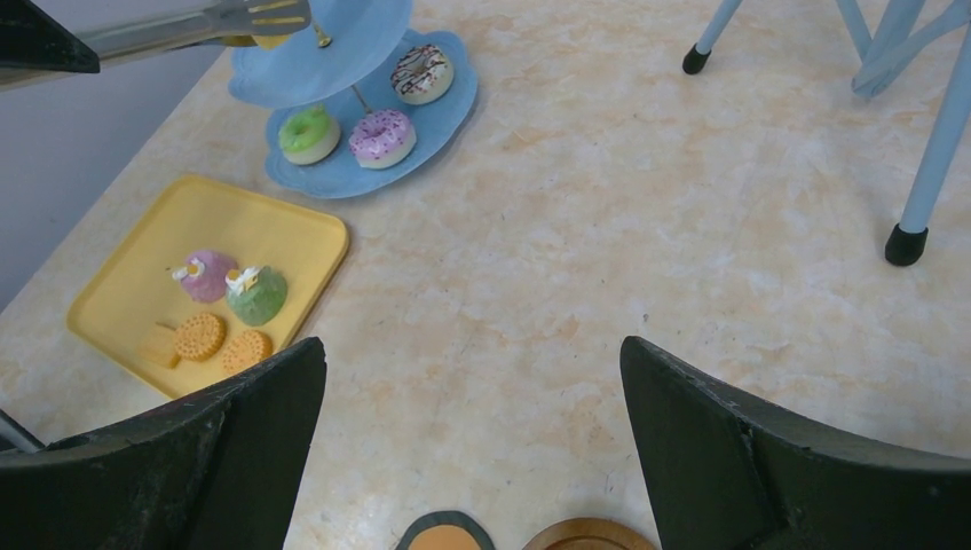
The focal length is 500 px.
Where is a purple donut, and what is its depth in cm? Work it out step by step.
Location: (383, 131)
Edge pixels: (352, 150), (406, 118)
Size in pixels = √((406 − 352)² + (150 − 118)²) = 63 px
Physical size ≈ 6.4 cm
Depth = focal length × physical size ÷ size in pixels = 500 × 6.4 ÷ 63 = 50.8 cm
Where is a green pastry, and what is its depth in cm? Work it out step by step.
Location: (258, 285)
Edge pixels: (226, 296), (285, 296)
Size in pixels = 285 − 226 = 59 px
Physical size ≈ 5.3 cm
Depth = focal length × physical size ÷ size in pixels = 500 × 5.3 ÷ 59 = 44.9 cm
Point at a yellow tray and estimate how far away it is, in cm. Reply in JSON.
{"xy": [207, 214], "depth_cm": 57.4}
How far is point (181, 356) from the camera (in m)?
0.48
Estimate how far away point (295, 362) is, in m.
0.12
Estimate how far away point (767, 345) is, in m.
0.33
